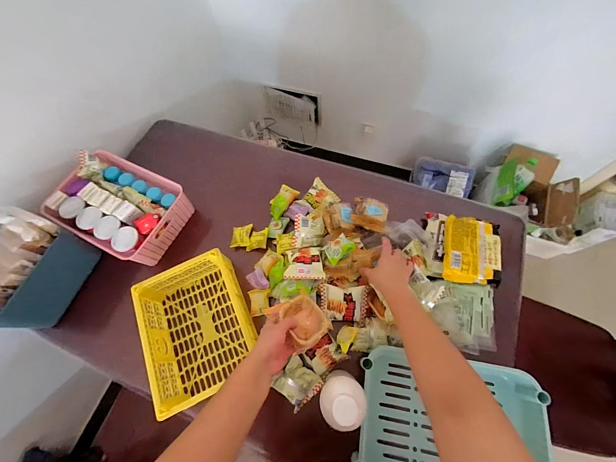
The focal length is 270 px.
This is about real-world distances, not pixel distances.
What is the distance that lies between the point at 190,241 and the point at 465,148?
1251mm

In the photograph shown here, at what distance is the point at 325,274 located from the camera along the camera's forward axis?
0.67 metres

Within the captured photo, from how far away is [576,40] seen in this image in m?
1.10

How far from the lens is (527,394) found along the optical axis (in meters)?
0.55

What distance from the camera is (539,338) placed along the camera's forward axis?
1.01m

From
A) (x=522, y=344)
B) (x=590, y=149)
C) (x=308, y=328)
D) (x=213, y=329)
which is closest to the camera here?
(x=308, y=328)

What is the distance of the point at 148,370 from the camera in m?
0.57

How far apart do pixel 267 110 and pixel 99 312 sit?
1.15 meters

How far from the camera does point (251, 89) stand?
133.8 centimetres

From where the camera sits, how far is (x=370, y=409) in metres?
0.60

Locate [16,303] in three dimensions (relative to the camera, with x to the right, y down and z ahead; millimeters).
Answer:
(-654, 161, 607)

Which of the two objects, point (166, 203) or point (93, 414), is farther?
point (93, 414)

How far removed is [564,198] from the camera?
1.08 m

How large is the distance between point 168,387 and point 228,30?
1.33 metres

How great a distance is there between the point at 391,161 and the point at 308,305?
3.642 ft

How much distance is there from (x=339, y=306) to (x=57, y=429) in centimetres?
125.1

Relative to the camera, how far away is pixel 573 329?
2.989 feet

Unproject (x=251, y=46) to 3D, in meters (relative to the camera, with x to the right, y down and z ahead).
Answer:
(-0.258, -0.836, 1.229)

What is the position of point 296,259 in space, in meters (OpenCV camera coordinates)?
(-0.028, 0.069, 0.653)

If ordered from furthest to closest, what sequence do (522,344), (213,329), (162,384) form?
1. (522,344)
2. (213,329)
3. (162,384)

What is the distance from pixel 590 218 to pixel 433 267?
104.3 cm

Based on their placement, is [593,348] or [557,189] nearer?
[593,348]

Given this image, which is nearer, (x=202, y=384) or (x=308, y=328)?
(x=308, y=328)
